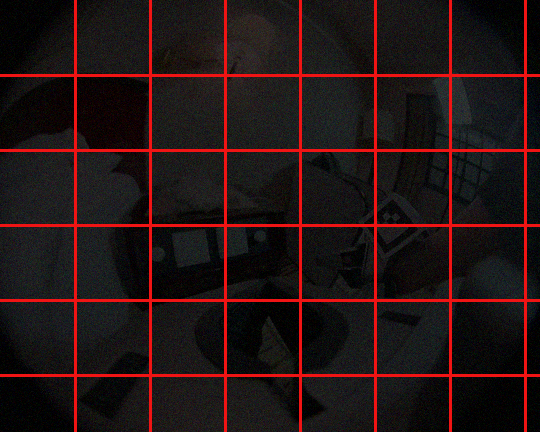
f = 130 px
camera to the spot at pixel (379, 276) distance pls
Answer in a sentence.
The spot at pixel (379, 276) sits 12.0 centimeters from the camera.
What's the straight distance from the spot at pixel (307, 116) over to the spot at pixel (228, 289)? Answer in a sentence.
From the spot at pixel (307, 116) to the spot at pixel (228, 289) it is 120.9 centimeters.
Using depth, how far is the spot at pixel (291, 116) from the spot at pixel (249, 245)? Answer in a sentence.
The vector from the spot at pixel (291, 116) to the spot at pixel (249, 245) has a length of 94.0 centimeters.
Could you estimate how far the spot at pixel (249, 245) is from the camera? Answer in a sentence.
In camera coordinates, the spot at pixel (249, 245) has a depth of 39.5 centimeters.
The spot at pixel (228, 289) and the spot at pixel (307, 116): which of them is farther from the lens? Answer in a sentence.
Of the spot at pixel (228, 289) and the spot at pixel (307, 116), the one farther from the camera is the spot at pixel (307, 116).
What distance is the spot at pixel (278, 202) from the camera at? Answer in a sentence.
From where the picture was taken, the spot at pixel (278, 202) is about 106.3 centimeters away.
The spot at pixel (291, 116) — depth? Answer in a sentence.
The spot at pixel (291, 116) has a depth from the camera of 79.7 centimeters.
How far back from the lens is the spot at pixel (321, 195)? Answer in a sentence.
The camera sees the spot at pixel (321, 195) at a depth of 67.0 centimeters.
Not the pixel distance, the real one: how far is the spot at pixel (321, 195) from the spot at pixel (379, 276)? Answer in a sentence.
The spot at pixel (379, 276) lies at a distance from the spot at pixel (321, 195) of about 60.0 centimeters.
